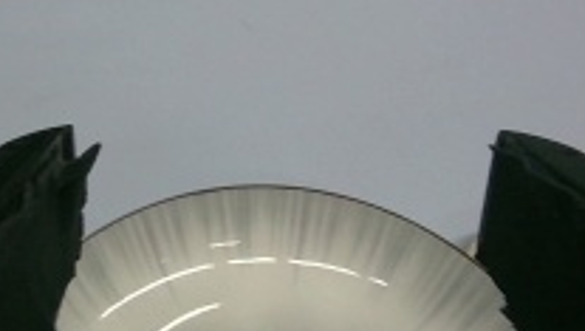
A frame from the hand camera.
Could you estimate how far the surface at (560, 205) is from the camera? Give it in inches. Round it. About 3 in from the camera.
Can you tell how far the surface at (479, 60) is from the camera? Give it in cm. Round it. I'd estimate 35 cm.
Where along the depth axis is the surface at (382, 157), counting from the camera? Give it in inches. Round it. It's roughly 12 in from the lens.
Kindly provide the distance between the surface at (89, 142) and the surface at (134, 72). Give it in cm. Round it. Looks like 6 cm.
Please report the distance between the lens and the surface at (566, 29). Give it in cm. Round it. That's 38 cm.
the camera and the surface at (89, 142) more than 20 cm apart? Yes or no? yes
